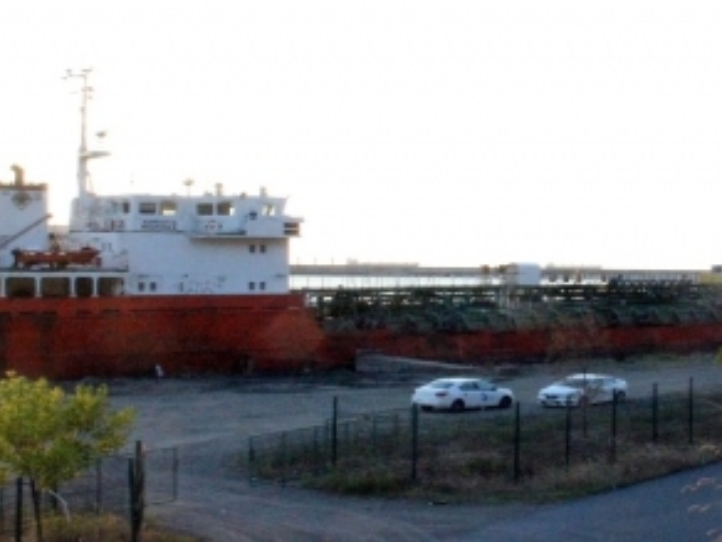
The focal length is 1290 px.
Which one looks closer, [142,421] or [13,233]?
[142,421]

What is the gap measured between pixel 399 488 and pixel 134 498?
651 cm

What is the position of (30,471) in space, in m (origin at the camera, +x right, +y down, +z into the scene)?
(-3.71, 2.26, 15.04)

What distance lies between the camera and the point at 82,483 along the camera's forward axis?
68.5 ft

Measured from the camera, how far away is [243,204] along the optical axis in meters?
46.9

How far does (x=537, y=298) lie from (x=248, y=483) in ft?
127

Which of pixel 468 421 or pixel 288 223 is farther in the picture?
pixel 288 223

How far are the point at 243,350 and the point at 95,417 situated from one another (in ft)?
96.2

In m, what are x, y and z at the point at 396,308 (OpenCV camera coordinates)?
(1.45, 1.49, 51.65)

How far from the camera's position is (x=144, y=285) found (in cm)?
4536

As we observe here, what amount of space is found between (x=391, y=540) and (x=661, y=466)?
24.6 ft

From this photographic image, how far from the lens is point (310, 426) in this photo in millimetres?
29576

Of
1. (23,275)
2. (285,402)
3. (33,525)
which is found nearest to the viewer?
(33,525)

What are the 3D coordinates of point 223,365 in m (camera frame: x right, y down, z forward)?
(-4.64, 3.21, 44.69)

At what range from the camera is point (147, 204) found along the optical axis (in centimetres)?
4616

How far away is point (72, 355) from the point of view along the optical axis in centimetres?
4131

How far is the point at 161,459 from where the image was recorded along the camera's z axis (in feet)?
79.2

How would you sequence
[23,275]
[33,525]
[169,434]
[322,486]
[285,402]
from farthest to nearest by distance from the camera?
1. [23,275]
2. [285,402]
3. [169,434]
4. [322,486]
5. [33,525]

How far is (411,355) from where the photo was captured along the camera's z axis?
48863 millimetres

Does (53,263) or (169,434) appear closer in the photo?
(169,434)

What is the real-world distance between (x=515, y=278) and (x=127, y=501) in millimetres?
47580

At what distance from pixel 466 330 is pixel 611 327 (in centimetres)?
770

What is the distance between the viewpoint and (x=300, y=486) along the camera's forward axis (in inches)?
843
